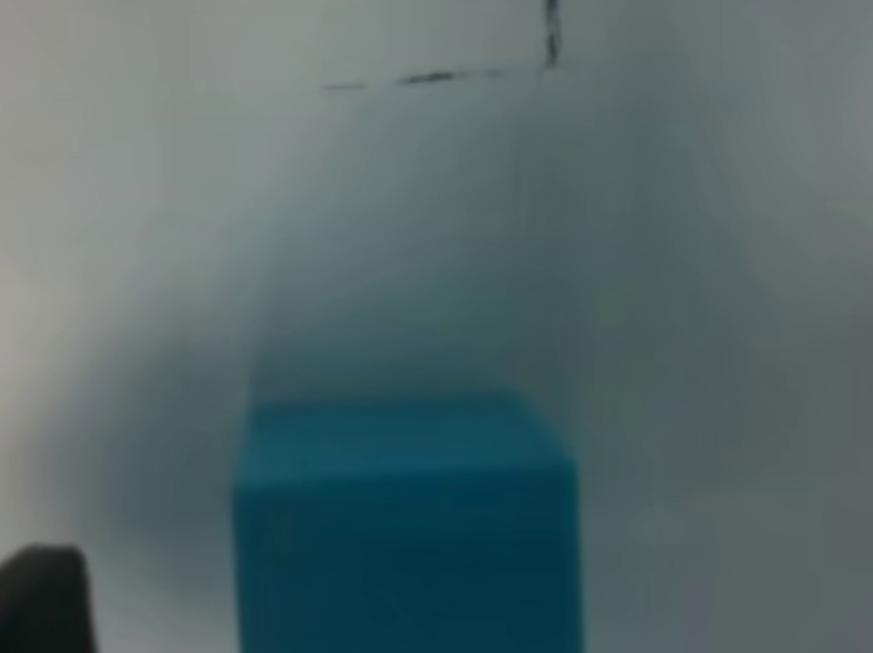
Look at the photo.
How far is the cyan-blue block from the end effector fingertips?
1.1cm
